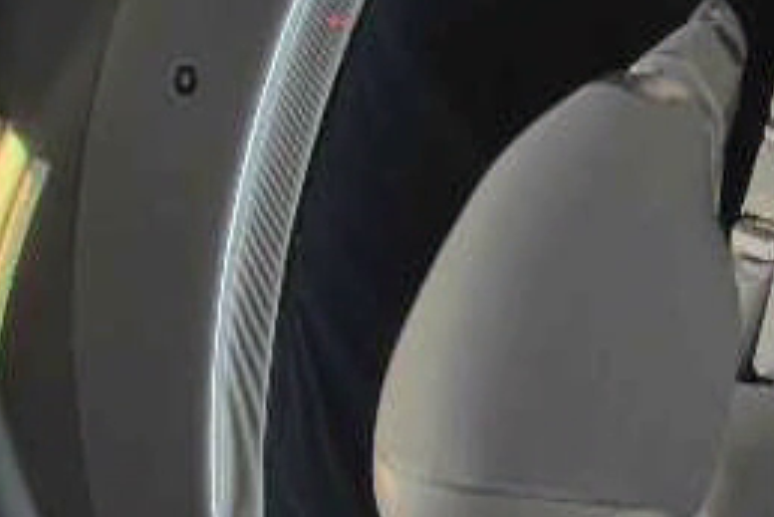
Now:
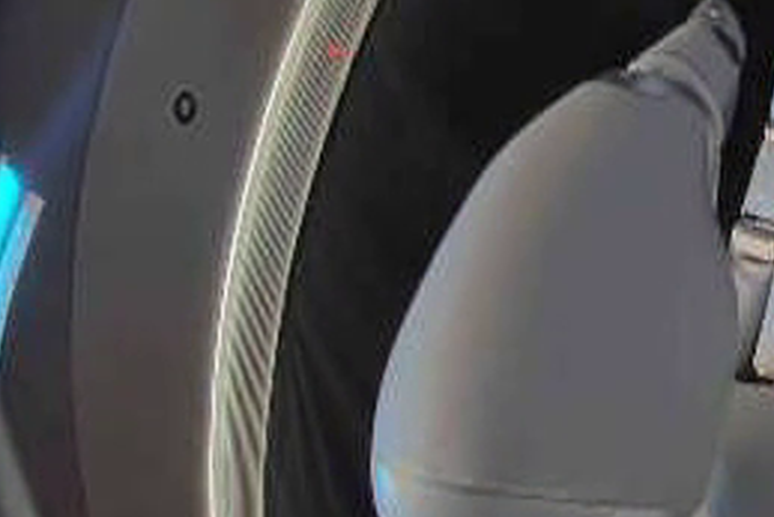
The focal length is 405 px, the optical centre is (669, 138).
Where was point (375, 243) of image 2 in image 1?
[374, 212]
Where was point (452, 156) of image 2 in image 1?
[452, 125]
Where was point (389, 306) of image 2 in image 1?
[389, 273]
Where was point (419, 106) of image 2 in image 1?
[419, 75]
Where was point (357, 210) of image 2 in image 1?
[356, 179]
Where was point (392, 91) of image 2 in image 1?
[392, 61]
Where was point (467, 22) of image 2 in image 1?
out of view
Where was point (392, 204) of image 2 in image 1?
[392, 173]
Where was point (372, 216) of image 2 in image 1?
[371, 185]
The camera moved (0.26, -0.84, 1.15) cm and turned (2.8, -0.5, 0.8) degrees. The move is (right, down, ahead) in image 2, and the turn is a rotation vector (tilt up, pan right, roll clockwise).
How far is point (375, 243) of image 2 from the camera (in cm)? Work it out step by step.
Same point in image 1: (374, 212)
Lens distortion: too large to triangulate
Estimated depth ~ 74.3 cm
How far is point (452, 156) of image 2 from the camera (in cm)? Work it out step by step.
Same point in image 1: (452, 125)
Lens distortion: too large to triangulate
Estimated depth ~ 73.8 cm
